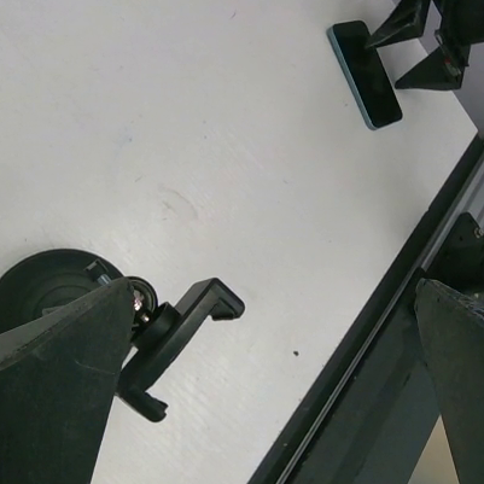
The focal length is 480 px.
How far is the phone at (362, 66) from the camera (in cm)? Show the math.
Physical size ~ 14.4 cm
Endpoints: (344, 23), (386, 124)
Size in the image = sqrt((386 - 344)**2 + (124 - 23)**2) = 109 px
Distance = focal length * physical size / size in the image = 480 * 14.4 / 109 = 63.4 cm
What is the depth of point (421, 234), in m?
0.636
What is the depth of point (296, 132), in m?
0.549
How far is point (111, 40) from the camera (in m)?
0.444
